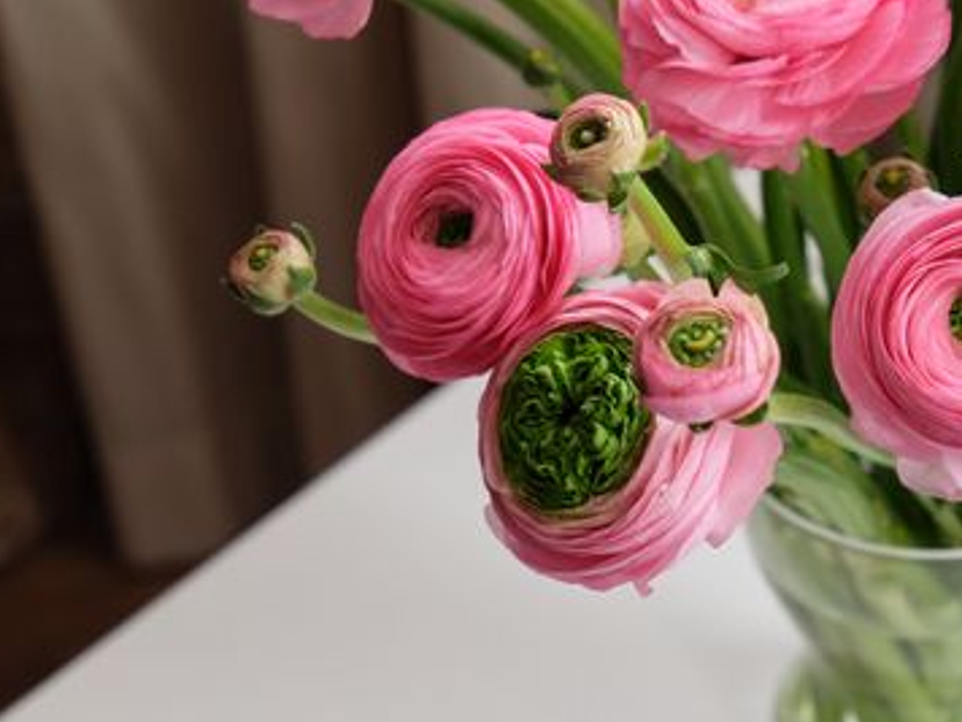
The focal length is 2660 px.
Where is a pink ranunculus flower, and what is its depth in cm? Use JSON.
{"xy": [606, 452], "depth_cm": 72.5}
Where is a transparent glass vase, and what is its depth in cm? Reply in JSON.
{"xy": [906, 671], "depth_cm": 96.2}
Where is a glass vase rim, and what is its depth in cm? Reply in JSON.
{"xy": [914, 550], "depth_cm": 90.3}
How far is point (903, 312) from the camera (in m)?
0.72
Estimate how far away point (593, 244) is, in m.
0.76
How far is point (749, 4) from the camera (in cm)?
73.7
